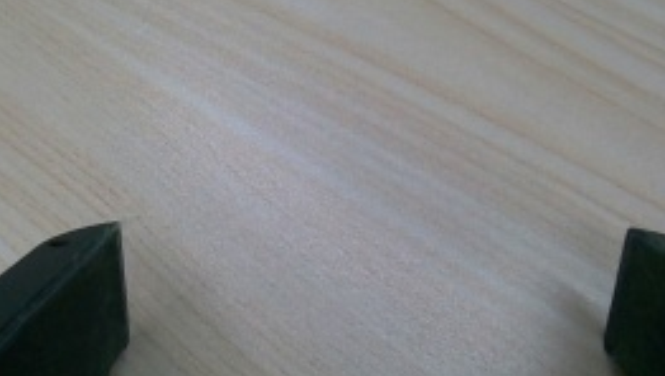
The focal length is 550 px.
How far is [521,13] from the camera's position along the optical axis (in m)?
0.143

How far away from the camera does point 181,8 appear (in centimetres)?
14.0

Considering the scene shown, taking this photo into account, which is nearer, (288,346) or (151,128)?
(288,346)

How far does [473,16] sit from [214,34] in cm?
6.5

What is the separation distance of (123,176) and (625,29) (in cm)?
12.6

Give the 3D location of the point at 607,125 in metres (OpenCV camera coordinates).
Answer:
(0.062, -0.014, 0.126)

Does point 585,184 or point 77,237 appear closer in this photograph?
point 77,237

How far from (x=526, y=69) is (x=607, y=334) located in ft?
0.212

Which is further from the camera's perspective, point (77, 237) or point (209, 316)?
point (209, 316)

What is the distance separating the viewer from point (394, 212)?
113mm

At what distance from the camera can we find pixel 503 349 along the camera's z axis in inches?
3.92

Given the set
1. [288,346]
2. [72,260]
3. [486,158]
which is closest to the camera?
[72,260]

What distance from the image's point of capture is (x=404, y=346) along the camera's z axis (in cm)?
9.9

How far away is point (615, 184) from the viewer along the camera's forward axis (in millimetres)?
118

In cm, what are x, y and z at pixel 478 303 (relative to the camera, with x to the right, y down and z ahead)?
(2.7, 2.2, 10.4)

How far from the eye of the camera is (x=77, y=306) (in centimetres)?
6.8

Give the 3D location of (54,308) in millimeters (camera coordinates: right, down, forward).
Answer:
(-32, 14, 62)

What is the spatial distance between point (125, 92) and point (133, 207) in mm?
31

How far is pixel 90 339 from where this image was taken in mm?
72

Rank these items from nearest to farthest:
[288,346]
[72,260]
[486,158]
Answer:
[72,260] < [288,346] < [486,158]

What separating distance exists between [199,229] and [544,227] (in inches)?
2.73

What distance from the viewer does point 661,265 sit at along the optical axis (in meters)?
0.077
